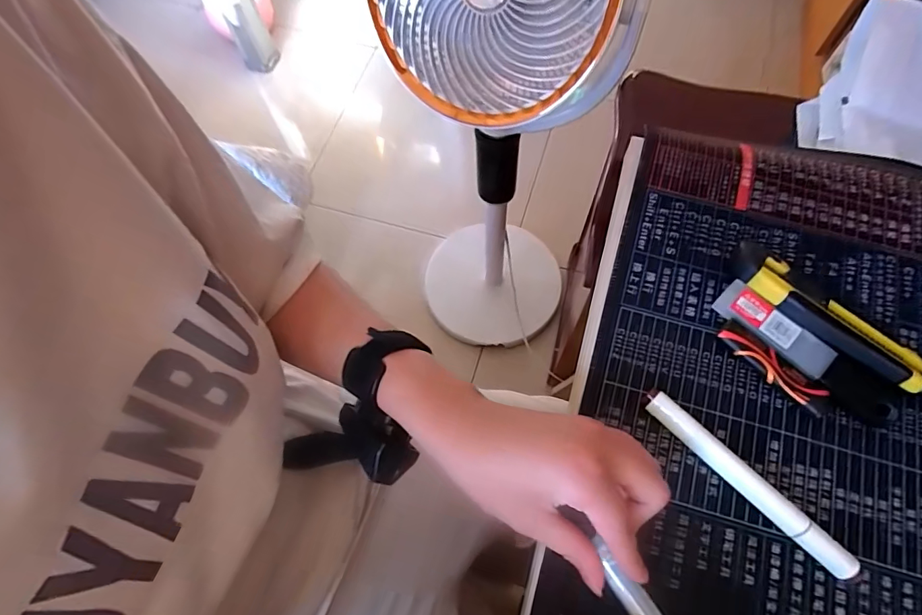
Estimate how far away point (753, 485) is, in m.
0.277
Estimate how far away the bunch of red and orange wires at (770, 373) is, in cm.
30.9
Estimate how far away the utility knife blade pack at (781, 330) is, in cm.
31.8
